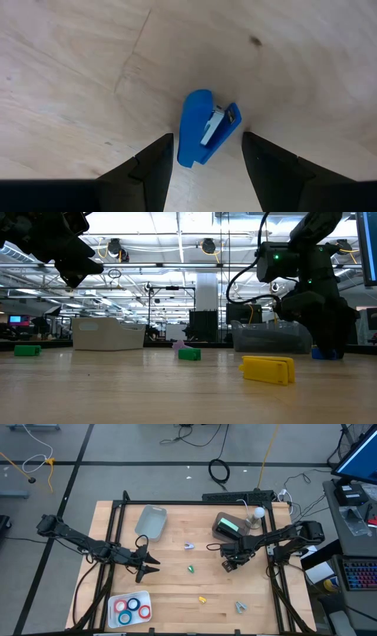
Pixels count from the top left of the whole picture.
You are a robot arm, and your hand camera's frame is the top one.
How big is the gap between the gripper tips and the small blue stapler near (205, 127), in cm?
Close to 2.2cm.
